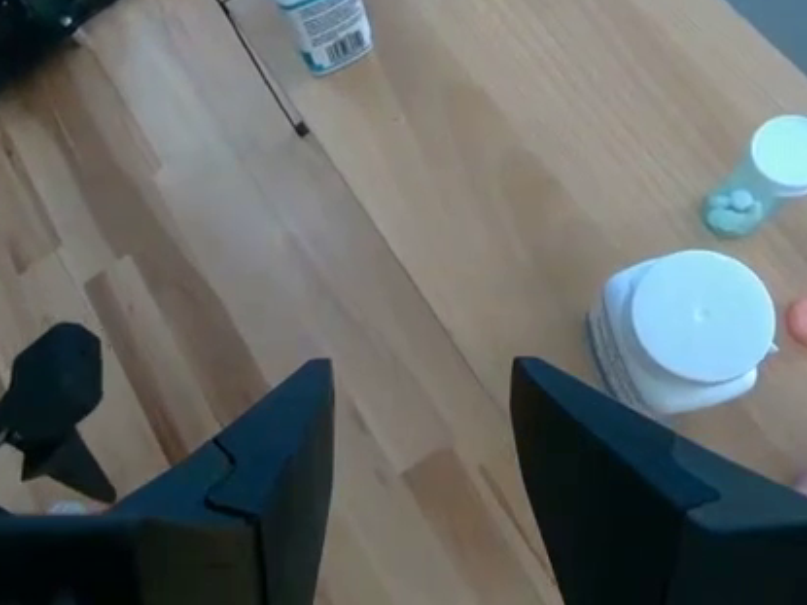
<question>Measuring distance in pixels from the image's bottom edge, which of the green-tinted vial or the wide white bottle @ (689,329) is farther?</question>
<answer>the green-tinted vial</answer>
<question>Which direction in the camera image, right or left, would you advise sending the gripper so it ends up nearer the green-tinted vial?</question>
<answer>right</answer>
